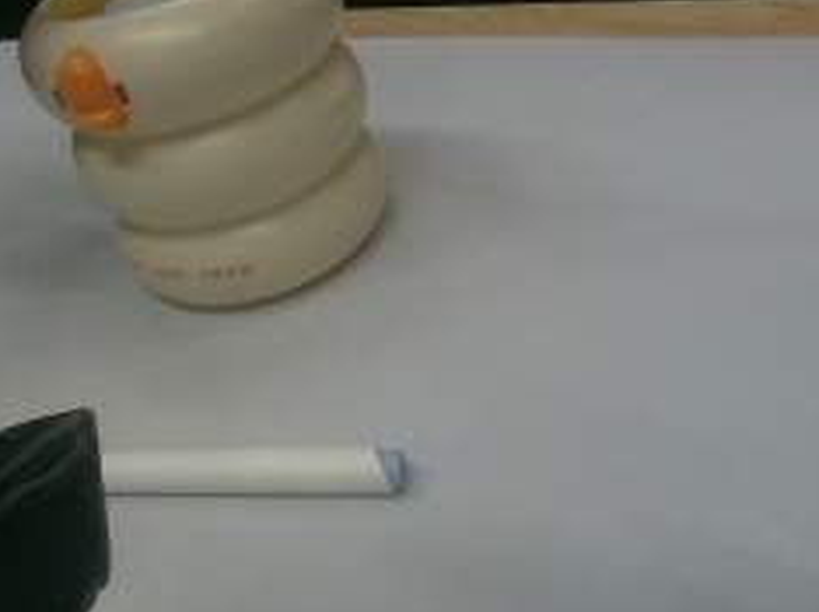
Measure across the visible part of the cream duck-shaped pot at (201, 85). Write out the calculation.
Real size ≈ 9.3 cm
Edges: (79, 160), (365, 94)
Size in pixels = sqrt((365 - 79)^2 + (160 - 94)^2) = 294 px
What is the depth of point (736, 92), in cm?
30.1
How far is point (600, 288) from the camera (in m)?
0.236
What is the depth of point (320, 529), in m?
0.195
